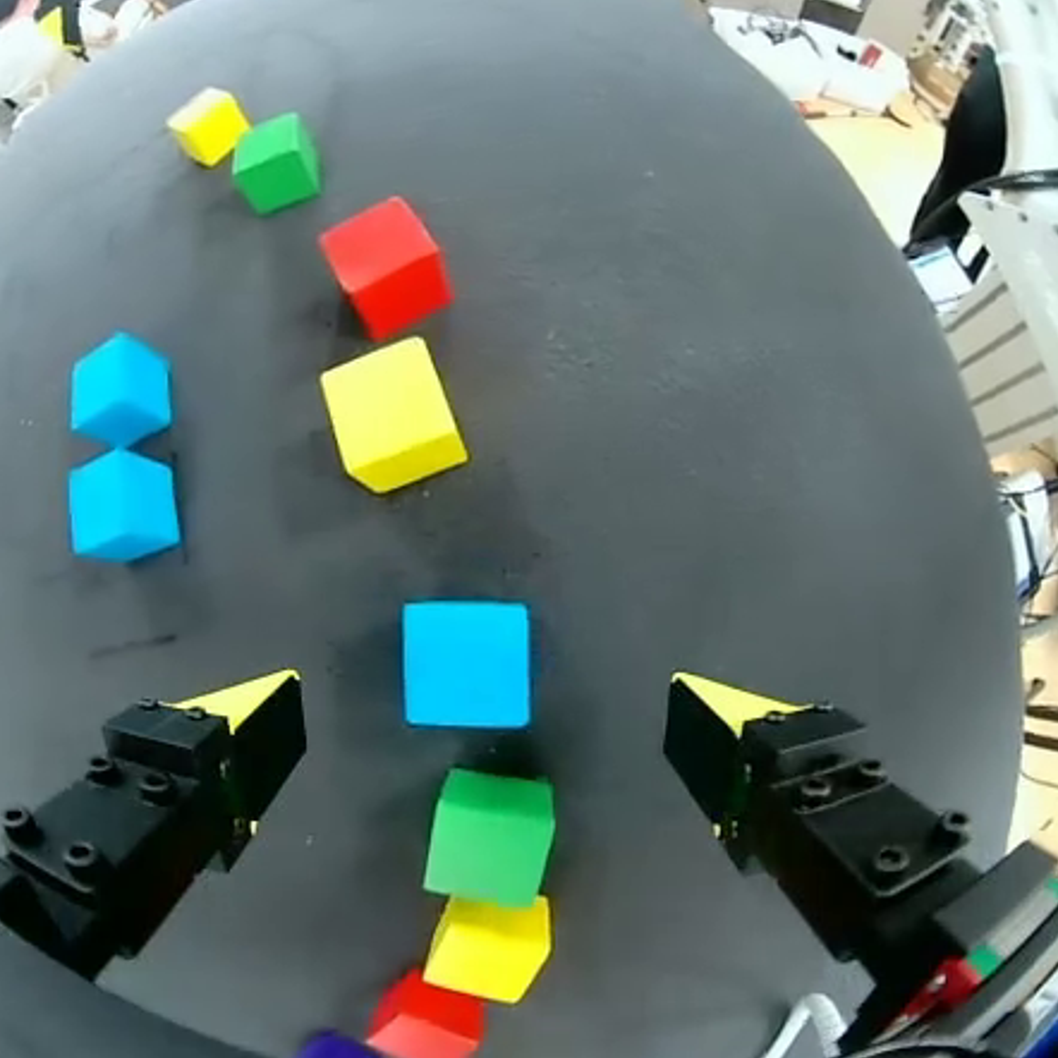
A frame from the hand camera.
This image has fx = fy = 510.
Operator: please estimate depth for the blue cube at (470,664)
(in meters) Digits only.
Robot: 0.117
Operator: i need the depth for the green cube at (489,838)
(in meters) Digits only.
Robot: 0.108
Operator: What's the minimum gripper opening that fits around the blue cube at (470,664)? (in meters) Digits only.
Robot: 0.031
